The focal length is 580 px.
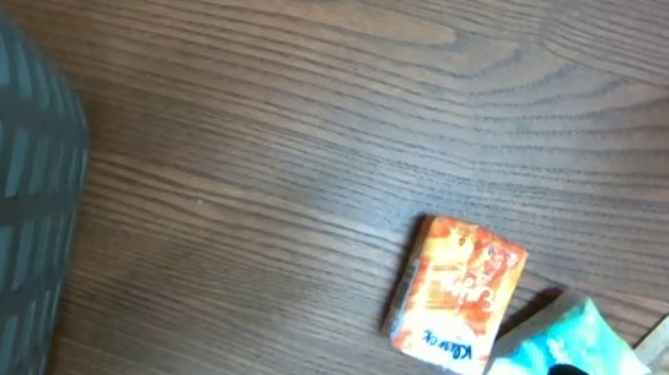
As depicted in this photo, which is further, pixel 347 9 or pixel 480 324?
pixel 347 9

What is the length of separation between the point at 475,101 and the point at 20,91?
9.62 inches

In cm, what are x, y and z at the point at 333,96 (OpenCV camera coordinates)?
(-0.2, -5.3, 33.6)

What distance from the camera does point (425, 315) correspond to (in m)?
0.314

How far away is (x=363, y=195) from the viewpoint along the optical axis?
1.105ft

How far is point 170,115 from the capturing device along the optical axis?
326mm

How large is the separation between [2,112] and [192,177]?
0.152 m

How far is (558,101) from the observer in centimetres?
34.9

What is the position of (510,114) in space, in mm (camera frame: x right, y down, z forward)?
(100, -42, 346)

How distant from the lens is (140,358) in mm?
323

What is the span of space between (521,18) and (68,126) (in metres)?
0.261

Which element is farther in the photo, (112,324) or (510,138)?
(510,138)

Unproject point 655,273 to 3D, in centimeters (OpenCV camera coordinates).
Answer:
(18.3, 4.9, 35.4)

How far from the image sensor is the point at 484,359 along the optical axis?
1.035 feet

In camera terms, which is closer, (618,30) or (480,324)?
(480,324)

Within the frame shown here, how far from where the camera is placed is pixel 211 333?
0.327m

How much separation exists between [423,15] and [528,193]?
11.9 centimetres

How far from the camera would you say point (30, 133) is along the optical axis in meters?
0.212

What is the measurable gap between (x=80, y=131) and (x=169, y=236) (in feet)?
0.253

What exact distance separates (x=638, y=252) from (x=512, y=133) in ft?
0.326

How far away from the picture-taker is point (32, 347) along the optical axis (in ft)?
0.847
